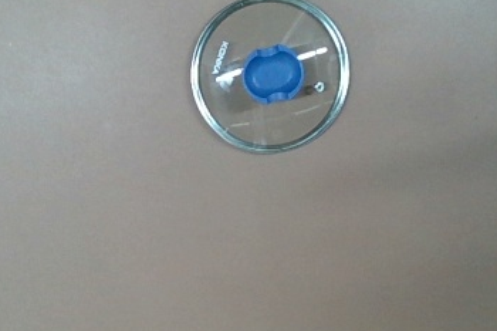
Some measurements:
Q: How broad is the blue knob?
A: For the blue knob, the width is 61 mm.
Q: distance camera the blue knob
A: In camera coordinates, the blue knob has a depth of 554 mm.
